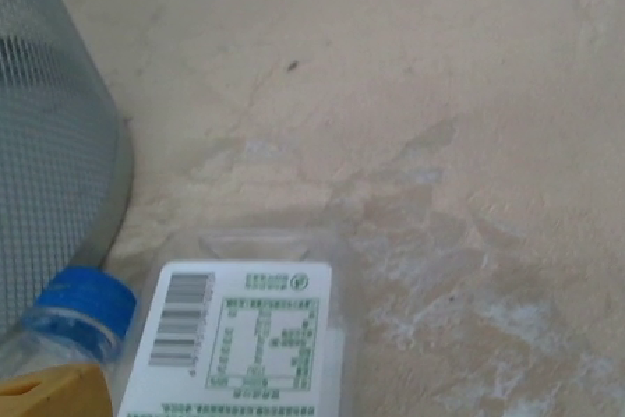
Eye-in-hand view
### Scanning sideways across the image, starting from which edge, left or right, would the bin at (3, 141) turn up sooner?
left

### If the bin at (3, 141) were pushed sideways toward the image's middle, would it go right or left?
right

